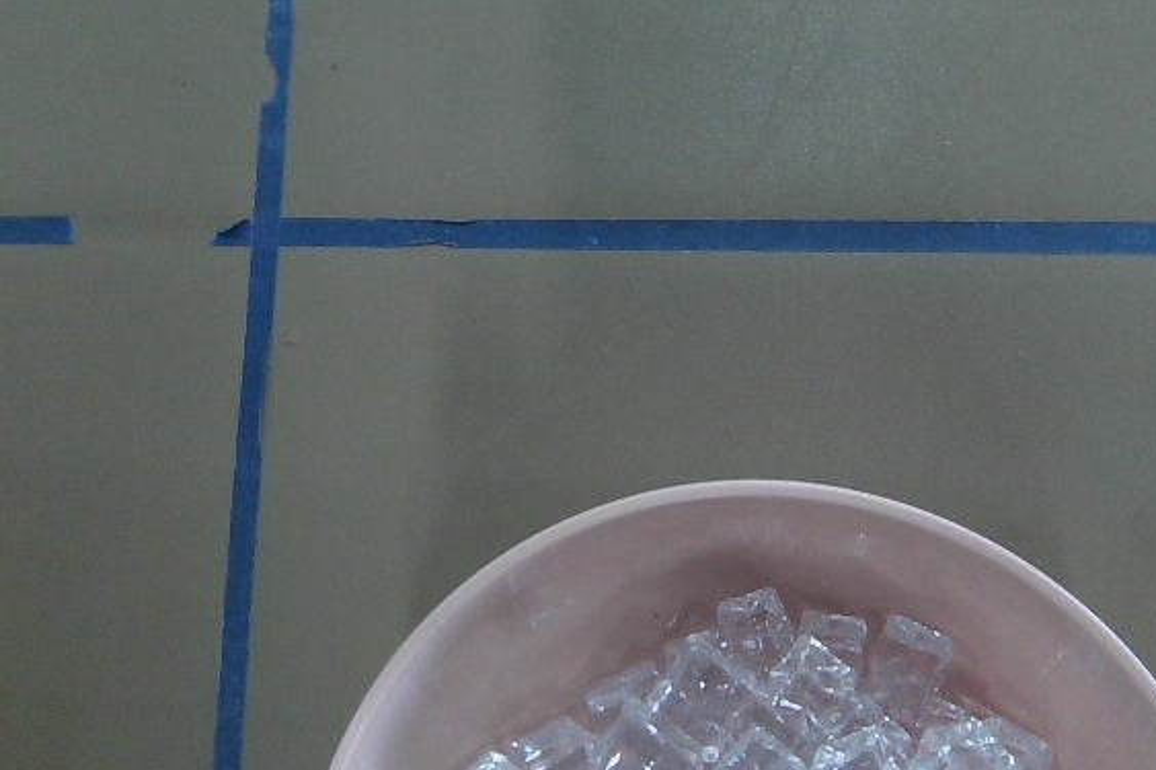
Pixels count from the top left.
Question: How wide do my fingers need to spread to hold the ice at (910, 662) (centimetres)?
Answer: 1.9cm

Question: Let me know the depth of the ice at (910, 662). (in centimetres)
Answer: 26.3cm

